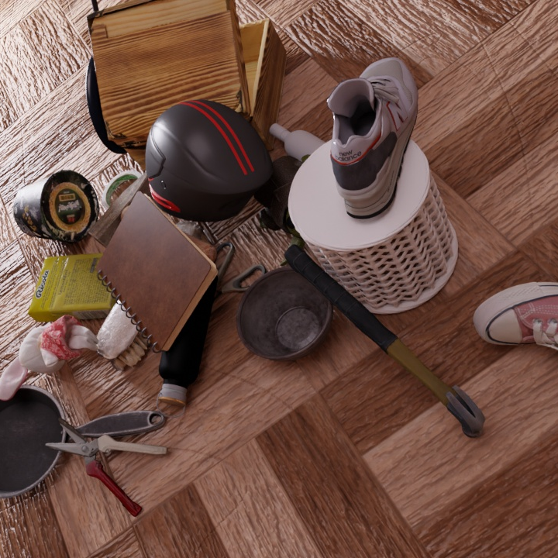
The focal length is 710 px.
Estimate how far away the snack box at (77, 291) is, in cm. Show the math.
Edges: (30, 302), (115, 302)
Actual size across the line of sight ≈ 15.0 cm
Size in pixels = 115 − 30 = 85 px
Distance = focal length × actual size ÷ size in pixels = 710 × 15.0 ÷ 85 = 125.3 cm
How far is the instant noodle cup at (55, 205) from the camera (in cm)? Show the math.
Edges: (11, 207), (98, 207)
Actual size across the line of sight ≈ 16.4 cm
Size in pixels = 98 − 11 = 87 px
Distance = focal length × actual size ÷ size in pixels = 710 × 16.4 ÷ 87 = 133.8 cm
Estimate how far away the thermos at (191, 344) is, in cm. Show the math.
Edges: (214, 279), (184, 406)
Actual size across the line of sight ≈ 20.2 cm
Size in pixels = √((214 − 184)² + (406 − 279)²) = 130 px
Distance = focal length × actual size ÷ size in pixels = 710 × 20.2 ÷ 130 = 110.3 cm
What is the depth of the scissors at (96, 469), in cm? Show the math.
Edges: (49, 447), (167, 448)
Actual size across the line of sight ≈ 17.7 cm
Size in pixels = √((167 − 49)² + (448 − 447)²) = 118 px
Distance = focal length × actual size ÷ size in pixels = 710 × 17.7 ÷ 118 = 106.5 cm
